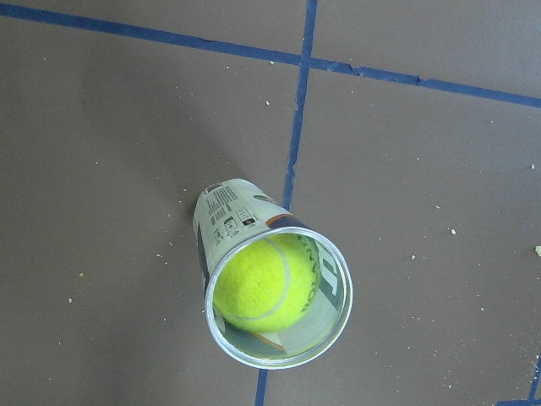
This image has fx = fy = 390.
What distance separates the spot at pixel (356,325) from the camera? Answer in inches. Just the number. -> 17.9
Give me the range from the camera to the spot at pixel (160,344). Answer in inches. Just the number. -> 16.0
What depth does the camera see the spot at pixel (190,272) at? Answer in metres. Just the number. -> 0.399
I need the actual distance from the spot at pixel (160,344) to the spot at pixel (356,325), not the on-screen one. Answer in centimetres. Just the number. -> 21.9
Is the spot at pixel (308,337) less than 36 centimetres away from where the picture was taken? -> yes
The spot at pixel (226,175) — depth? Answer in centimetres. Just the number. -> 38.6
